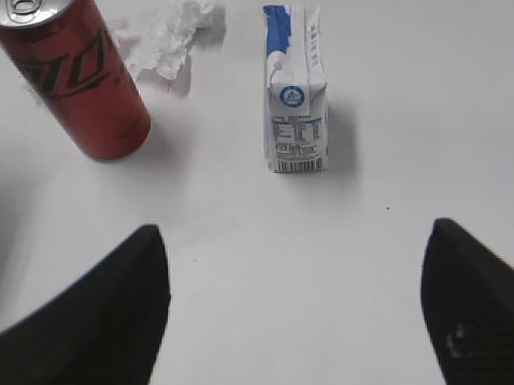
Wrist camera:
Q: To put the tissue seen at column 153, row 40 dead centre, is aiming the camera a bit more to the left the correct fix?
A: Yes.
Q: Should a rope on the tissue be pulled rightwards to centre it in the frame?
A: Yes.
